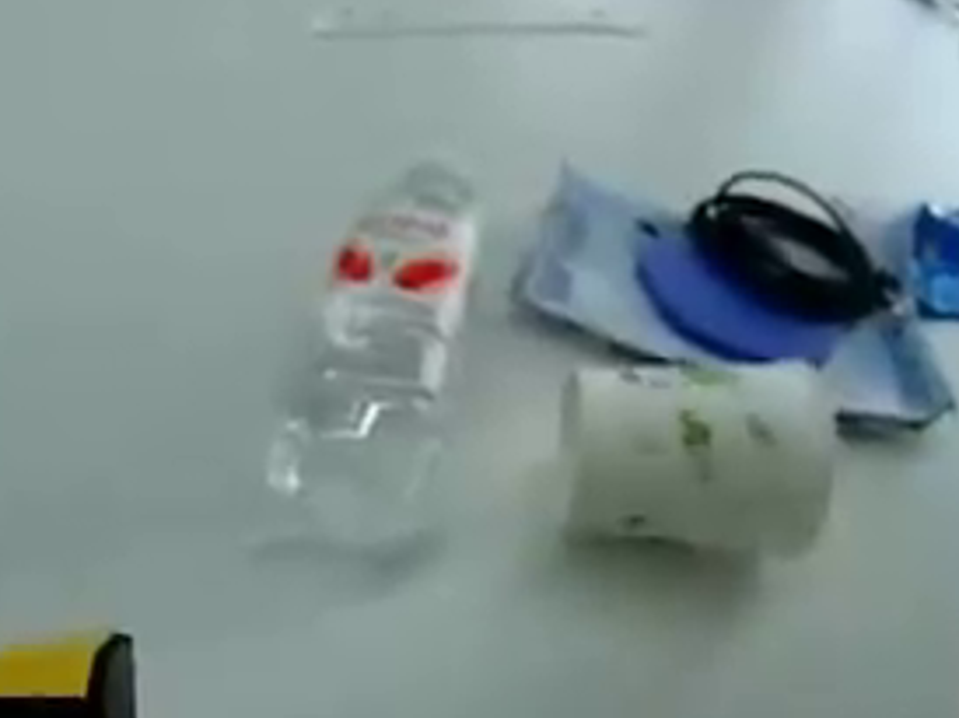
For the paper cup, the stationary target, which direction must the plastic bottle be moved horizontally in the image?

right

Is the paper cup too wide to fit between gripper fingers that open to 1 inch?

yes

